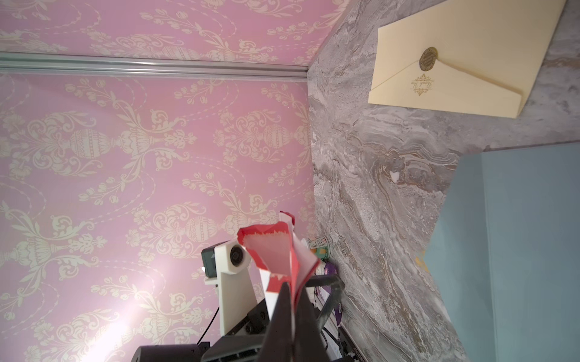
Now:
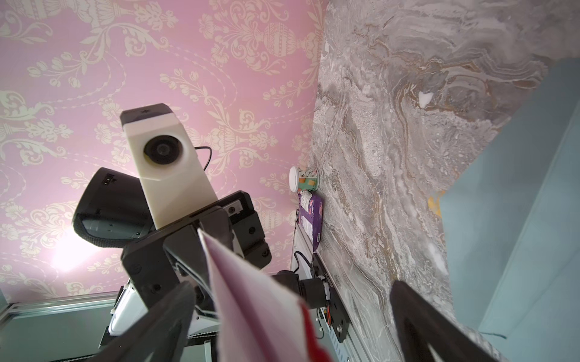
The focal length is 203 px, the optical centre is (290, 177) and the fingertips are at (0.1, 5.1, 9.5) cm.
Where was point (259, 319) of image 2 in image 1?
out of view
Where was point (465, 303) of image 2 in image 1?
[479, 352]
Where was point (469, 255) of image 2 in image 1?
[461, 303]
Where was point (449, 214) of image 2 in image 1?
[436, 270]
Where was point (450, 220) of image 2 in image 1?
[438, 275]
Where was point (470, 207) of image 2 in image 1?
[446, 262]
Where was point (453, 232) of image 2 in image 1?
[443, 286]
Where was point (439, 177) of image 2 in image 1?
[423, 236]
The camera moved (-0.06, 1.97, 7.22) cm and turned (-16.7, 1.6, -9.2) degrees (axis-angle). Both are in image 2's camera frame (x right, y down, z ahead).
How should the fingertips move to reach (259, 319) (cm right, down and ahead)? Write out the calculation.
Same point in image 1: out of view, so can't triangulate
Depth by eye ≈ 6.9 cm
Right of the camera ≈ -1.0 cm
Down from the camera ≈ 4.5 cm
From the fingertips = (right, down, depth) - fingertips = (-1.0, 4.5, 6.9) - (0.1, 5.1, 9.5) = (-1.1, -0.6, -2.6) cm
Would closing now pinch that exact spot? maybe
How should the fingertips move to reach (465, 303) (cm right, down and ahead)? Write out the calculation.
Same point in image 1: (479, 352)
Lens distortion: small, but non-square pixels can throw off triangulation
Depth by eye ≈ 20.8 cm
Right of the camera ≈ 17.9 cm
Down from the camera ≈ 12.0 cm
From the fingertips = (right, down, depth) - fingertips = (17.9, 12.0, 20.8) - (0.1, 5.1, 9.5) = (17.8, 6.9, 11.3) cm
Would closing now pinch that exact spot? no
